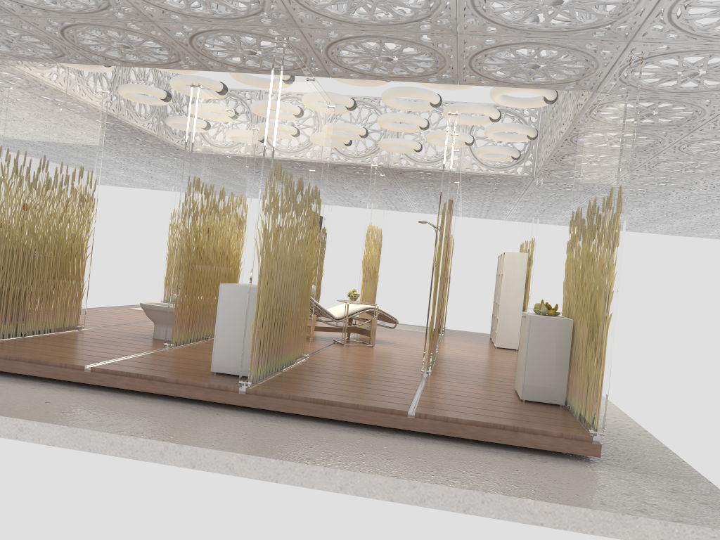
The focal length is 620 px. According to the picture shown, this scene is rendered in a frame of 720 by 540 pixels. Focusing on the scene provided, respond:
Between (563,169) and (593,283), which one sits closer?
(593,283)

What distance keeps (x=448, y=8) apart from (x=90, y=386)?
386cm

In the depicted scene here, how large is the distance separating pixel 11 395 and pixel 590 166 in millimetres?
4755

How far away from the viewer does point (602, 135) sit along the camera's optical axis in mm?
4810

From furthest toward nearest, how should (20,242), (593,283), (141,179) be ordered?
(141,179) → (20,242) → (593,283)

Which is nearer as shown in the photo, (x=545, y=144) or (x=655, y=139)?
(x=655, y=139)

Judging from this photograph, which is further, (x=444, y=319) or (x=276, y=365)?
(x=444, y=319)

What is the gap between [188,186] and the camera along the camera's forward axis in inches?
240

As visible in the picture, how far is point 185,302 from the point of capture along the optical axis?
6290 mm

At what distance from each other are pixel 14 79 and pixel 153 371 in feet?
9.32

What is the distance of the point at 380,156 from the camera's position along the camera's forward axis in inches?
429

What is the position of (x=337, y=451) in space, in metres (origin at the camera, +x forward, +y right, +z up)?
(3.81, -0.14, -1.11)

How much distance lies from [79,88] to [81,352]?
107 inches

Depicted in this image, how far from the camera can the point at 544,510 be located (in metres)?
3.29

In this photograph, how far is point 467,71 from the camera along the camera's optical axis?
551 cm

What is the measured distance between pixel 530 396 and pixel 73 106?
16.8 ft

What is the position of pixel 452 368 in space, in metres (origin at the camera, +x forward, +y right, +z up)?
(6.80, 1.01, -1.07)

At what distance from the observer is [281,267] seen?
510 cm

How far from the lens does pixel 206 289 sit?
6764 mm

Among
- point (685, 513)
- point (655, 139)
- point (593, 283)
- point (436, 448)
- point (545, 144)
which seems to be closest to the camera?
point (685, 513)

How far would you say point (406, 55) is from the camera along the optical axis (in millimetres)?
5292

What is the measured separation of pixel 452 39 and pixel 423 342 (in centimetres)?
519

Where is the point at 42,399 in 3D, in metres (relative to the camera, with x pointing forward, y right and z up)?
(4.31, -2.19, -0.90)
